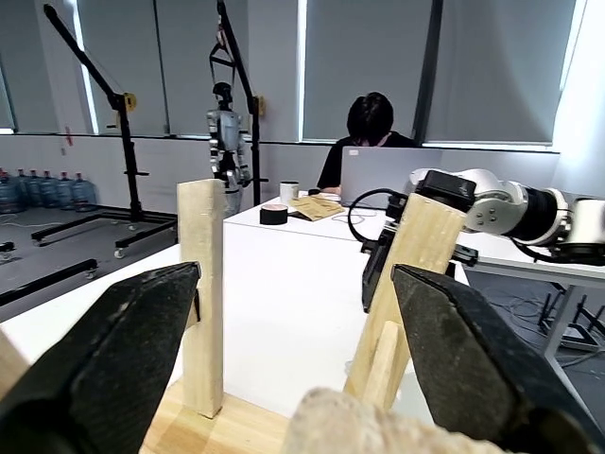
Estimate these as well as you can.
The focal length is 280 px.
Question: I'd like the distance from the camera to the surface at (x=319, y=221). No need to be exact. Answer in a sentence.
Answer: The distance from the camera to the surface at (x=319, y=221) is 926 mm.

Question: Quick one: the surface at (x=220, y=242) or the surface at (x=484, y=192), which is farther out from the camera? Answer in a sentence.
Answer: Checking the surface at (x=484, y=192) against the surface at (x=220, y=242), the farther from the camera turns out to be the surface at (x=484, y=192).

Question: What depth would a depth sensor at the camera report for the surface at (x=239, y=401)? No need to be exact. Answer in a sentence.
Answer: Measured from the camera, the surface at (x=239, y=401) is 265 mm away.

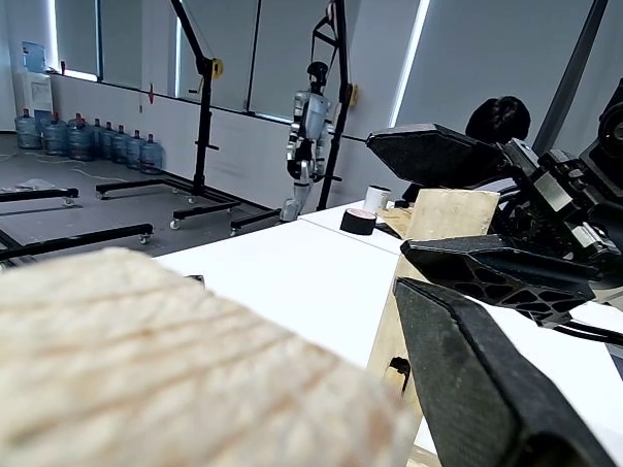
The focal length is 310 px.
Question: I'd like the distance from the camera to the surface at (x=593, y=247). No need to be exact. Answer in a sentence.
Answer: The distance from the camera to the surface at (x=593, y=247) is 128 mm.

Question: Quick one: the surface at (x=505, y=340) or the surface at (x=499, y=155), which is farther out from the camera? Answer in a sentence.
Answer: Checking the surface at (x=499, y=155) against the surface at (x=505, y=340), the farther from the camera turns out to be the surface at (x=499, y=155).

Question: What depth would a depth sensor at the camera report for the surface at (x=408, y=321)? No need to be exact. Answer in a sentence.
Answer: Measured from the camera, the surface at (x=408, y=321) is 90 mm away.

